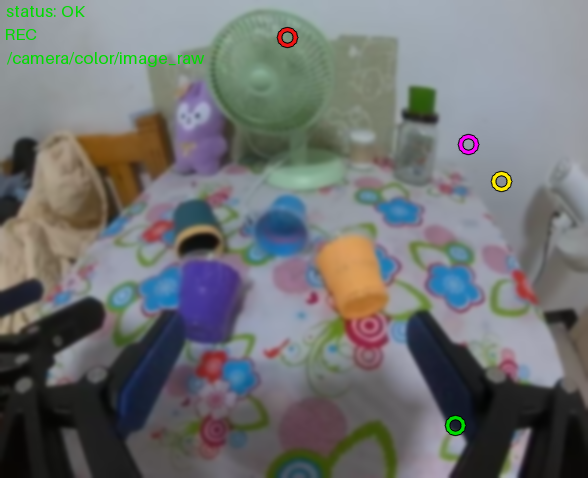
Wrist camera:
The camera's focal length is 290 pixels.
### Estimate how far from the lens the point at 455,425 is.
2.6 inches

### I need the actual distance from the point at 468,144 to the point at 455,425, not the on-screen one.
27.7 inches

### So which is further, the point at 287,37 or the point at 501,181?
the point at 501,181

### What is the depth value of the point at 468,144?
23.3 inches

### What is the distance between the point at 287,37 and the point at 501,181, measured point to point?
25.2 inches

